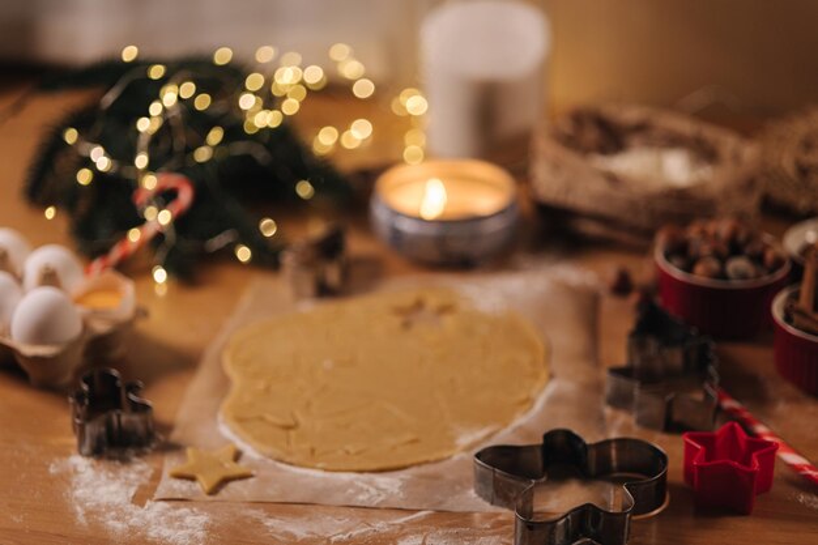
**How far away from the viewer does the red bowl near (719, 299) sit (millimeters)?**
The red bowl near (719, 299) sits about 1450 millimeters away.

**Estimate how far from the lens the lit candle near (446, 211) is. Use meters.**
Estimated at 1.620 meters.

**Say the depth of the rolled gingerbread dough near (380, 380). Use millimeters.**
Approximately 1427 millimeters.

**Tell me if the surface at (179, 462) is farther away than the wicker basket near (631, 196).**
Nope

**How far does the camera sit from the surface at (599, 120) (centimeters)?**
Around 167.7 centimeters.

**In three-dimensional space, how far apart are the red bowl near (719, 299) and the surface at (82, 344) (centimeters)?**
roughly 48.8 centimeters

